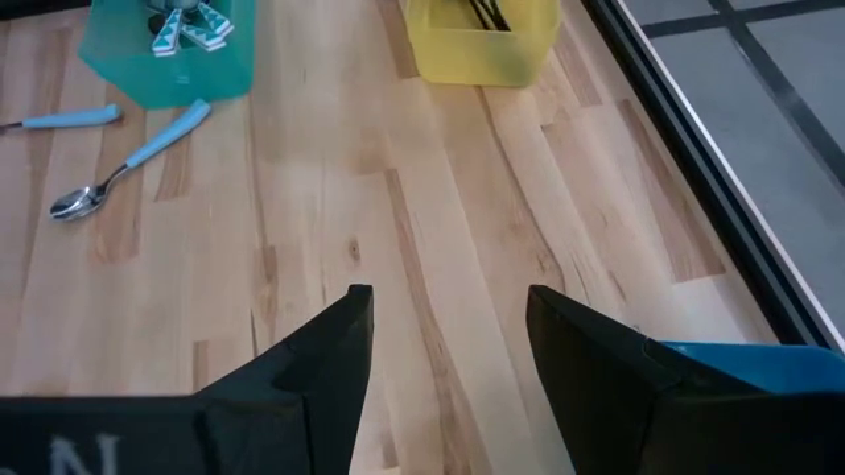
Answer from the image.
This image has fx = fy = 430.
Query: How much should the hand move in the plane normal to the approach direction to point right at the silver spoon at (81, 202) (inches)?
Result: left 11.5 in / down 1.8 in
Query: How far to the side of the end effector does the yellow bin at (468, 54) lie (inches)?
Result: right 1.2 in
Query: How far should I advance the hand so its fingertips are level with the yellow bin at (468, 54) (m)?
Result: about 0.304 m
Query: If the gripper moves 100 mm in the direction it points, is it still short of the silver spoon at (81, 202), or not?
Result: yes
